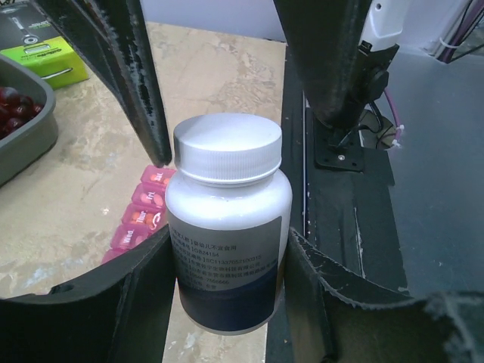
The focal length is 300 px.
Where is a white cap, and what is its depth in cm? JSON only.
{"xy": [221, 147], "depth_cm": 9.1}
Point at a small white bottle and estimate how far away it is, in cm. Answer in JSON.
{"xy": [229, 194], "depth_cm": 9.8}
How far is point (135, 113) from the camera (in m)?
0.085
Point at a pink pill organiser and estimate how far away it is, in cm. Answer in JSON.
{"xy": [144, 217], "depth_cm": 32.3}
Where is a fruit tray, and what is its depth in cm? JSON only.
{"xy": [29, 131], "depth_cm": 33.1}
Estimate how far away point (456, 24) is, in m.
0.577
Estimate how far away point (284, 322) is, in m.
0.299
